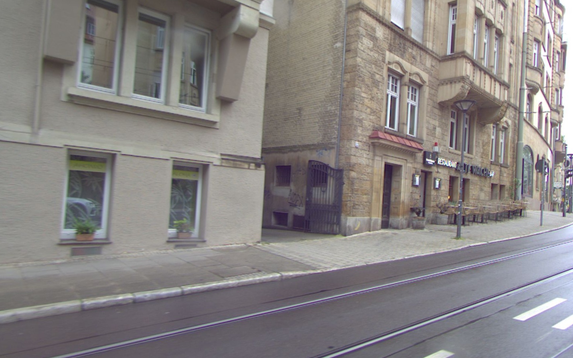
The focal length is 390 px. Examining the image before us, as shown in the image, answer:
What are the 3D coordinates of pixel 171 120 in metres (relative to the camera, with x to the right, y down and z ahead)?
(-2.53, -1.25, 8.81)

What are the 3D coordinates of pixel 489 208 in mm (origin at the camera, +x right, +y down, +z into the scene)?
(9416, 1306, 17784)

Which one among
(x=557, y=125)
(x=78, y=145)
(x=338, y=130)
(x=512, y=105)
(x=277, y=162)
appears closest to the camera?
(x=78, y=145)

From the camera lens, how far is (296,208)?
45.3 feet

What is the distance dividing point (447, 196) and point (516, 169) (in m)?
7.94

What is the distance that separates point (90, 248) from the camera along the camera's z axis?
317 inches

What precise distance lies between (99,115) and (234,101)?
3073 mm

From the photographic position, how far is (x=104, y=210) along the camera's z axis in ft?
27.2

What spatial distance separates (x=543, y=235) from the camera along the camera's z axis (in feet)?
42.4

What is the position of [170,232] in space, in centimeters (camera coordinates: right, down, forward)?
(-266, 117, 911)

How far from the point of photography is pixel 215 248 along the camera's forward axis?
8.77 metres

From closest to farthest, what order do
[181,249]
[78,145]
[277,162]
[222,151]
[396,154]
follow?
[78,145] < [181,249] < [222,151] < [396,154] < [277,162]

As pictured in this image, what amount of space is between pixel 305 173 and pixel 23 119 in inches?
329

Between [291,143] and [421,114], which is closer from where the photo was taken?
[291,143]

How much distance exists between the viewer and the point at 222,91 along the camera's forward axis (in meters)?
9.20

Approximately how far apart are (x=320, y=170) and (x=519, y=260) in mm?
6744

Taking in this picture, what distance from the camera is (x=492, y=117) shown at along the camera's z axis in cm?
1889

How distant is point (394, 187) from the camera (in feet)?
47.0

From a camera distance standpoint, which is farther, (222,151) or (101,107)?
(222,151)

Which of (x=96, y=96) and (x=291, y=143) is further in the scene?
(x=291, y=143)

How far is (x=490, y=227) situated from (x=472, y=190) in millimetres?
4955

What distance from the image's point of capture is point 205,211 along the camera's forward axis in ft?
30.3

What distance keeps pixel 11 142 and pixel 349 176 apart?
853 centimetres
